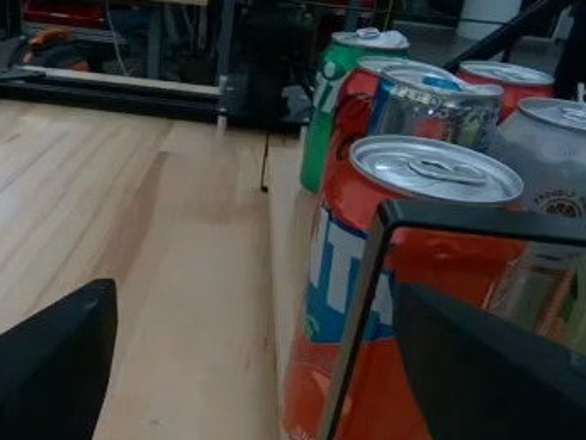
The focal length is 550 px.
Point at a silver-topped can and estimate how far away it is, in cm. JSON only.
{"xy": [439, 107], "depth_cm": 22.8}
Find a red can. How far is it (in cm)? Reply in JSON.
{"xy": [525, 82], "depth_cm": 32.0}
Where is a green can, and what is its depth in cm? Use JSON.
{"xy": [367, 43], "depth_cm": 38.2}
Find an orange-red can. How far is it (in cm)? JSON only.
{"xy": [401, 167], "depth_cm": 17.7}
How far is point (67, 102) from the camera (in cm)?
74.3
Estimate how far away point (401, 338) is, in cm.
10.5
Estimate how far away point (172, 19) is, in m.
3.42
